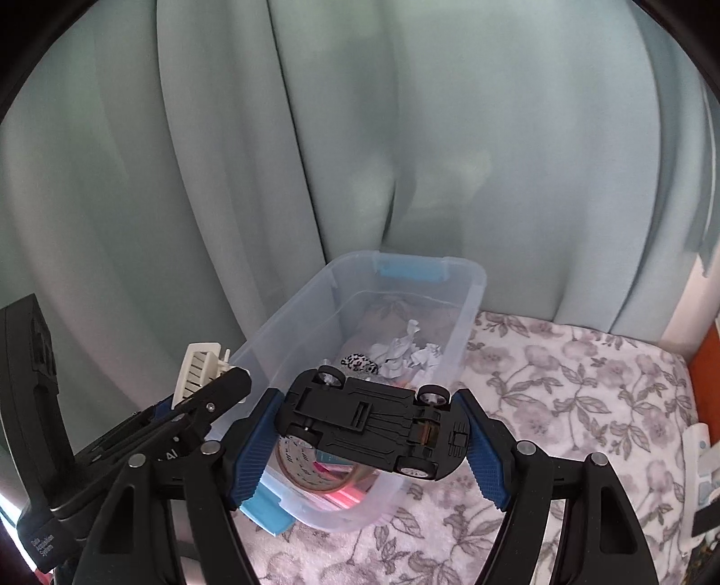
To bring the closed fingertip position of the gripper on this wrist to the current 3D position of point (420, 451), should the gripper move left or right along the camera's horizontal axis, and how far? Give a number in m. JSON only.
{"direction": "right", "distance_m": 0.018}

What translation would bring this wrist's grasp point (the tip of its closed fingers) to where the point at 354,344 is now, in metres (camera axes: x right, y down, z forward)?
(-0.016, 0.005, 0.303)

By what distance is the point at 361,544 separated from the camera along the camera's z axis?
22.0 centimetres

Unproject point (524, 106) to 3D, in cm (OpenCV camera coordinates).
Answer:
(16.3, -21.5, 18.4)

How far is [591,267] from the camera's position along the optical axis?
265 millimetres

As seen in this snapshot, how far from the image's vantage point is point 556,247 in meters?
0.29

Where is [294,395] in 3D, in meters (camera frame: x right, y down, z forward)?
(-0.027, 0.030, 0.102)

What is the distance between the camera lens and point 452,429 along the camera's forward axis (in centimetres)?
8.5

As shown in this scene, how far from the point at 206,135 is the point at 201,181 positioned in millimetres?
53

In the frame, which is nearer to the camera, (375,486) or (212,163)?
(375,486)

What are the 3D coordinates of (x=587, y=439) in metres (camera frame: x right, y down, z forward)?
(0.272, 0.149, 0.230)

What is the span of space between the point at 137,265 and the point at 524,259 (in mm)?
477

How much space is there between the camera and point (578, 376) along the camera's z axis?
299 millimetres

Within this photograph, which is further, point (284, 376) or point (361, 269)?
point (361, 269)

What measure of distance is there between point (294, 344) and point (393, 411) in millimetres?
247

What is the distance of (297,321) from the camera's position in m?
0.32

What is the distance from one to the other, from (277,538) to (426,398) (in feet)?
0.97

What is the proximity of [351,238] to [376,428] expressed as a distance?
13.11 inches

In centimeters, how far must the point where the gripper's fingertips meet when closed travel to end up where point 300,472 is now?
14.3

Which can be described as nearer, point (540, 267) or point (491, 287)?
point (540, 267)

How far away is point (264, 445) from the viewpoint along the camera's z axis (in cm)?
8.2

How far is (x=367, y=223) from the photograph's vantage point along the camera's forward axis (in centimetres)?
37.3

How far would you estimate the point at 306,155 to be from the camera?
0.31 metres

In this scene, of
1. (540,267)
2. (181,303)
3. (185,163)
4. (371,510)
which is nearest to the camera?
(371,510)

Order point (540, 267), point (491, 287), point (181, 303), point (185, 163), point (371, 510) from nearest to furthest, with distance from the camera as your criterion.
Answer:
1. point (371, 510)
2. point (185, 163)
3. point (181, 303)
4. point (540, 267)
5. point (491, 287)

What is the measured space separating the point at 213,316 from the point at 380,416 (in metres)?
0.32

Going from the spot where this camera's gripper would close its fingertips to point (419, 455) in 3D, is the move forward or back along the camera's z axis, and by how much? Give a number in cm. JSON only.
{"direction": "back", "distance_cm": 4.7}
